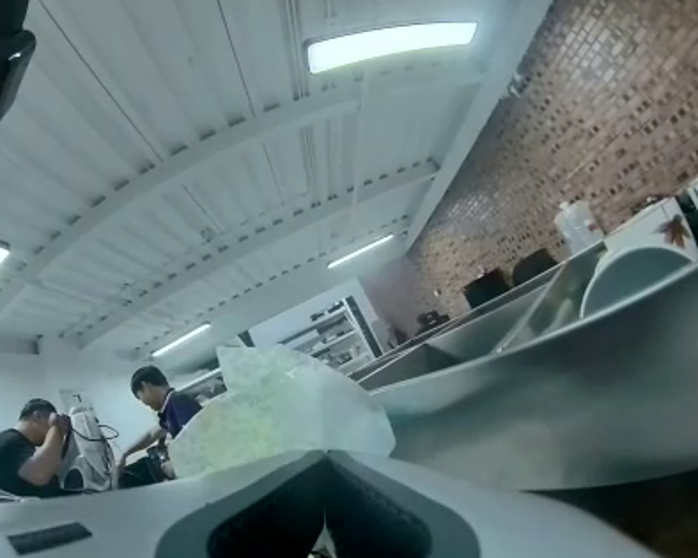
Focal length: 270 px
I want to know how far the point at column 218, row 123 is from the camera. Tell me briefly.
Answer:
1.57 m from the camera.
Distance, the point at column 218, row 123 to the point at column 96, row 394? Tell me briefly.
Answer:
Roughly 3.39 m in a straight line.
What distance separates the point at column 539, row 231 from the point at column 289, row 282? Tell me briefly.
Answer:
They're about 3.07 m apart.
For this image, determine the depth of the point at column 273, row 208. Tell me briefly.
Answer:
Maybe 2.65 m.
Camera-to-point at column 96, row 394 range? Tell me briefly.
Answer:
Looks like 2.31 m.
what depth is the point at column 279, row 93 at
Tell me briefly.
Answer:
Close to 1.61 m.
